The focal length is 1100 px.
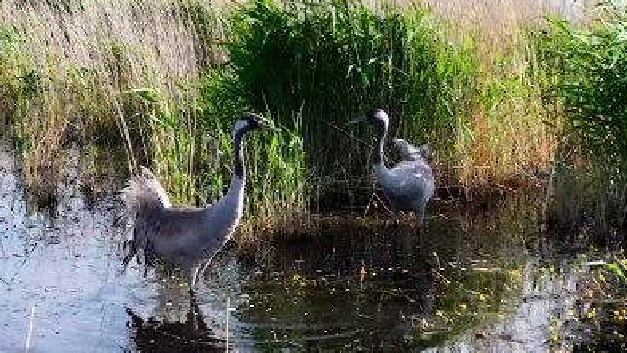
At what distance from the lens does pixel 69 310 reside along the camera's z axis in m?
6.15

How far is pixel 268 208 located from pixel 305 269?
2.01 ft

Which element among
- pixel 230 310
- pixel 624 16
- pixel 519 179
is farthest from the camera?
pixel 519 179

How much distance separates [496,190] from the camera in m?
8.41

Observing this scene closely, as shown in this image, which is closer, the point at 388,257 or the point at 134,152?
the point at 388,257

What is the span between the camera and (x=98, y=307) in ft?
20.4

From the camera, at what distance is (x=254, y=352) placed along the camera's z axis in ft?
17.9

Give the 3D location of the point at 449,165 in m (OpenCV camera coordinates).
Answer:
(1.04, -0.09, 8.41)

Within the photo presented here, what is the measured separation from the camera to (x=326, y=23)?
26.3ft

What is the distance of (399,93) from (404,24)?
52cm

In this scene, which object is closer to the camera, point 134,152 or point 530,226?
point 530,226

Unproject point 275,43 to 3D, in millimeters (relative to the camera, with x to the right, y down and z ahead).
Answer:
(-276, -959, 8047)

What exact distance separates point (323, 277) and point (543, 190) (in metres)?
2.42

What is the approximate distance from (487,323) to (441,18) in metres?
3.28

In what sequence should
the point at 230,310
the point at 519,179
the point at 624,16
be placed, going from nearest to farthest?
the point at 230,310 → the point at 624,16 → the point at 519,179

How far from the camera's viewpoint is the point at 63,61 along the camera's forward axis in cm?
1010

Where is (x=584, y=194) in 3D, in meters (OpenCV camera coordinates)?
(1.86, 0.12, 7.50)

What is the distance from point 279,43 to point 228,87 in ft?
1.76

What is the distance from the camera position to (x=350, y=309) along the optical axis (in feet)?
19.9

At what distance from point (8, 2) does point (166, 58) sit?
5080 millimetres

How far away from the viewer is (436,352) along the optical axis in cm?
540

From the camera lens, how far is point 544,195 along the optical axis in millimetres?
8133

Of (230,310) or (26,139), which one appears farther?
(26,139)
